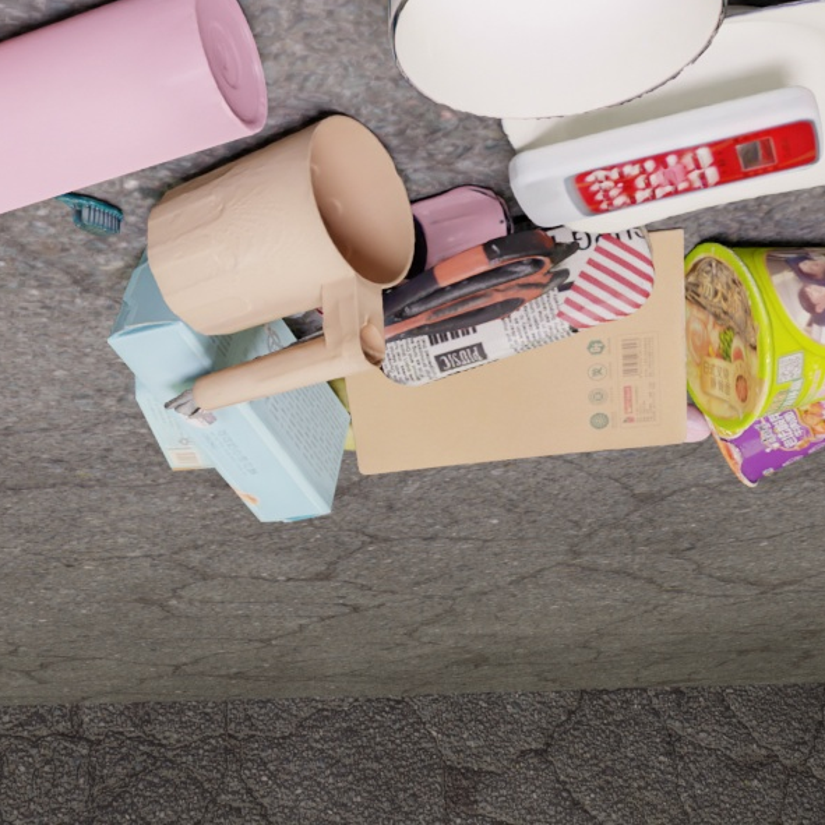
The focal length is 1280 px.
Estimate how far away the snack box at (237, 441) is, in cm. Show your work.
Edges: (117, 314), (340, 467)
Real size across the line of sight ≈ 15.4 cm
Size in the image = √((340 - 117)² + (467 - 314)²) = 270 px
Depth = focal length × real size / size in the image = 1280 × 15.4 / 270 = 73.0 cm
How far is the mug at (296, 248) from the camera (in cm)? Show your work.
Edges: (157, 287), (414, 222)
Real size across the line of sight ≈ 12.7 cm
Size in the image = √((414 - 157)² + (287 - 222)²) = 265 px
Depth = focal length × real size / size in the image = 1280 × 12.7 / 265 = 61.3 cm
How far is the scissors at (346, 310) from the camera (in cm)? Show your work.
Edges: (196, 380), (555, 281)
Real size across the line of sight ≈ 19.1 cm
Size in the image = √((555 - 196)² + (380 - 281)²) = 372 px
Depth = focal length × real size / size in the image = 1280 × 19.1 / 372 = 65.7 cm
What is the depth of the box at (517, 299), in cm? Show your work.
Edges: (386, 337), (650, 248)
Real size across the line of sight ≈ 15.3 cm
Size in the image = √((650 - 386)² + (337 - 248)²) = 279 px
Depth = focal length × real size / size in the image = 1280 × 15.3 / 279 = 70.2 cm
